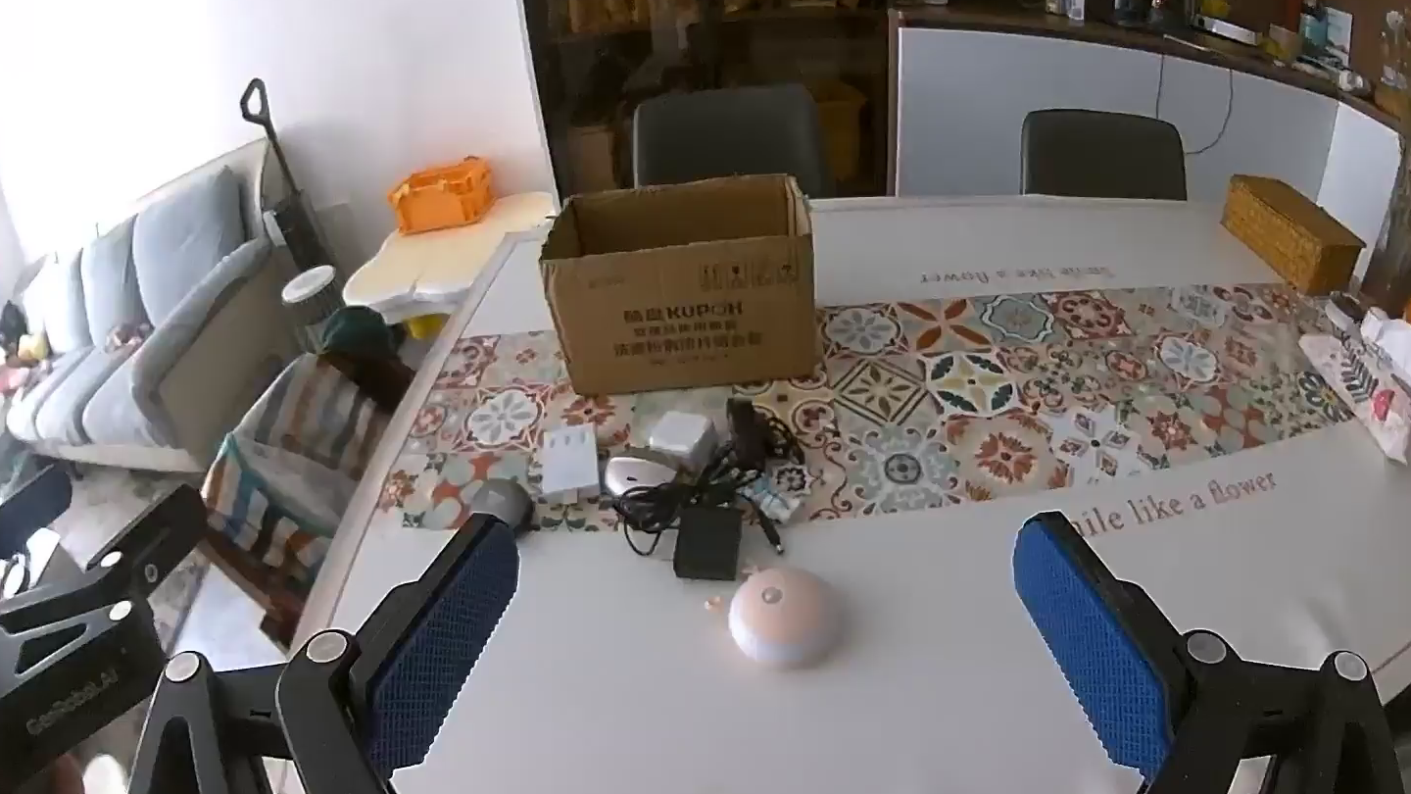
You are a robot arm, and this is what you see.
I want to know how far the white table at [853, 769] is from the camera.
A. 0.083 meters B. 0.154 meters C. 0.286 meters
C
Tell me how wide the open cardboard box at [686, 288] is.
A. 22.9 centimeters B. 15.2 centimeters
A
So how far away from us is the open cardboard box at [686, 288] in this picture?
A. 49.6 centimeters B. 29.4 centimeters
A
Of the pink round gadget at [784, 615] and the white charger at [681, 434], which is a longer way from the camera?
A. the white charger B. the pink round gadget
A
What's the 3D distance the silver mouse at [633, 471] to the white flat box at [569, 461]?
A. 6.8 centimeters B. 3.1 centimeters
A
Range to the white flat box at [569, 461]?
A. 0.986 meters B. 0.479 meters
B
